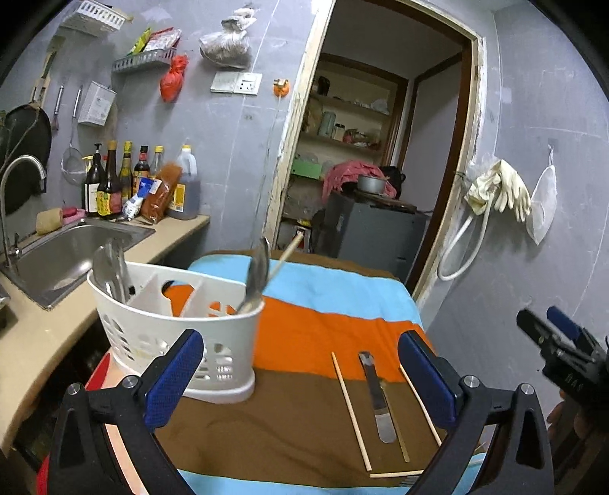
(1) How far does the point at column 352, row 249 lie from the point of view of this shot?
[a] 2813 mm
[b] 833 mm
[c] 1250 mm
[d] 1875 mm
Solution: [c] 1250 mm
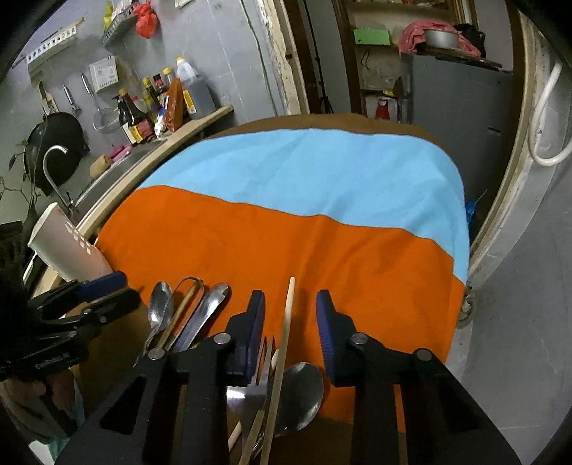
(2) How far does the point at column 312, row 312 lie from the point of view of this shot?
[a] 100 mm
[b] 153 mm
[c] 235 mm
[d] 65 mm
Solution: [b] 153 mm
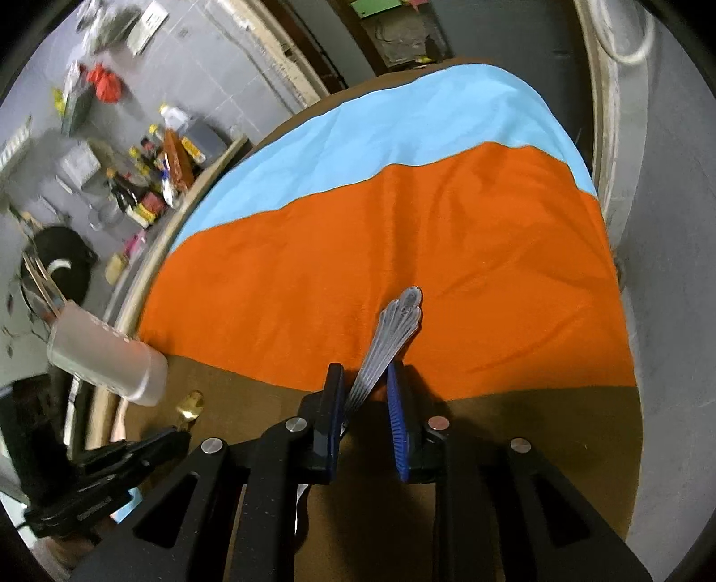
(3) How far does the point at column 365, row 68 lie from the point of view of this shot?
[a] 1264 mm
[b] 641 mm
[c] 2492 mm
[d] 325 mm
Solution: [a] 1264 mm
